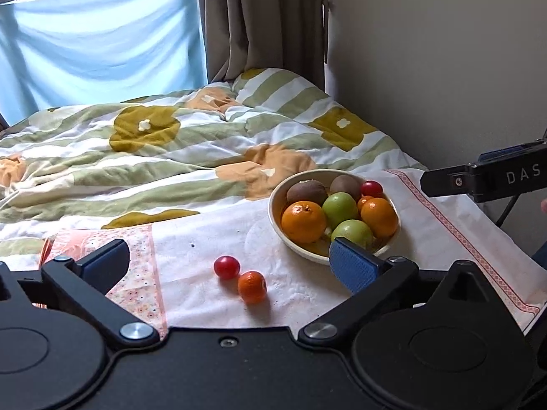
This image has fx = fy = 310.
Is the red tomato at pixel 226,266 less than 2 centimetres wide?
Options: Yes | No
No
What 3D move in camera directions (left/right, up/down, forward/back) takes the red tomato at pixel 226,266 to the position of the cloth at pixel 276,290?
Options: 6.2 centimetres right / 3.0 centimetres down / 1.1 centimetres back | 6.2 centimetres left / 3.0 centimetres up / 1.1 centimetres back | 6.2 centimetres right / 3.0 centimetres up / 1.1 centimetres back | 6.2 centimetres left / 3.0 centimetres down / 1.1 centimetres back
6.2 centimetres right / 3.0 centimetres down / 1.1 centimetres back
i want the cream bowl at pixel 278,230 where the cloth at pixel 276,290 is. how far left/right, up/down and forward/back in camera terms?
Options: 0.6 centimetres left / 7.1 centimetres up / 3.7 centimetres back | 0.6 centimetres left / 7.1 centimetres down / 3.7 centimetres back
0.6 centimetres left / 7.1 centimetres down / 3.7 centimetres back
